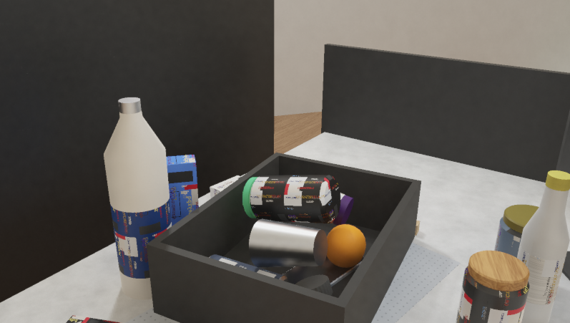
Tell me how far into the scene the bottle at (546, 248) sits, measured from the camera. In cm, please. Number only.
Answer: 70.0
Tell me how far into the scene the jar at (493, 292) sits, measured from the camera. In cm, please. Number only.
Answer: 61.4
Tell me how far into the scene the spot at pixel (532, 169) sits, measured from the camera. In cm, please. Number only.
Answer: 122.0
Tell me how far into the scene the spot at pixel (458, 107) sits, measured from the camera. In cm, please. Number only.
Answer: 127.5
Tell me how far into the scene the cup at (286, 245) sits, measured from the camera. In cm, please. Number only.
Answer: 74.4
Tell me how far into the scene the spot at pixel (418, 228) sits, measured from the camera. In cm, please. Number only.
Answer: 98.4
